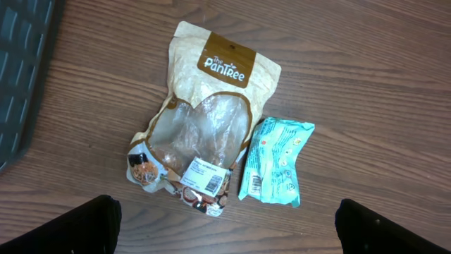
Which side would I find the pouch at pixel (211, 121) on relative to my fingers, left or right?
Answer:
Left
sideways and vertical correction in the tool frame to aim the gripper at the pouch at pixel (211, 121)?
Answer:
Left by 1.8 centimeters, down by 4.5 centimeters
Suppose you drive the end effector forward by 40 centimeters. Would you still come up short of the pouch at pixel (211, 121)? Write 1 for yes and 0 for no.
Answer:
0
